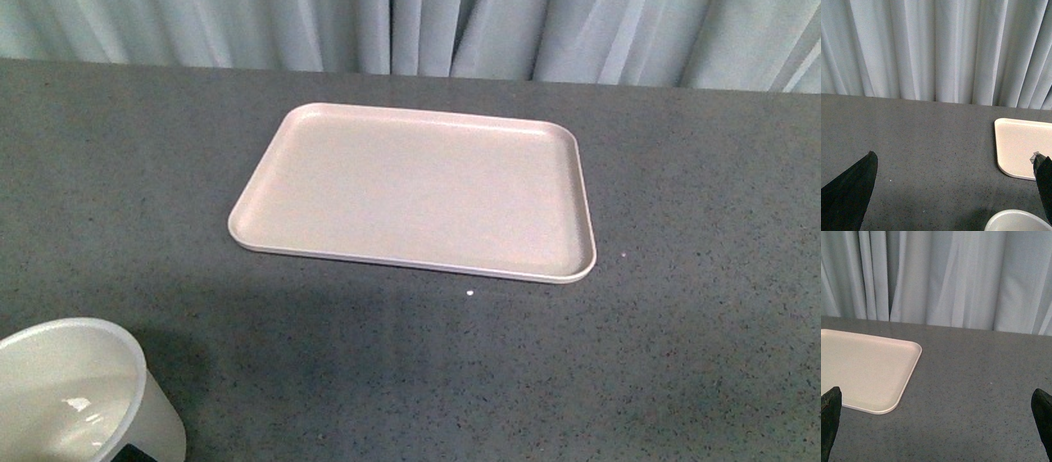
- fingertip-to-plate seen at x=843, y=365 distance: 442 millimeters.
